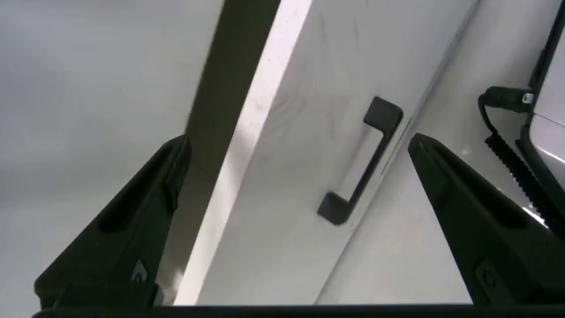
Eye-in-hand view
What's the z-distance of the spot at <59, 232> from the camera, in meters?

Around 0.145 meters

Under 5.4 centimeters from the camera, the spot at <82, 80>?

No

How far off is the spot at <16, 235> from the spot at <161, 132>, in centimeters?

Around 8.0 centimeters

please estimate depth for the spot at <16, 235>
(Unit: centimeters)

Around 13.2 centimeters

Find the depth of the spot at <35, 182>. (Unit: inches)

Around 5.0 inches

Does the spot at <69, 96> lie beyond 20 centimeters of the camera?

No

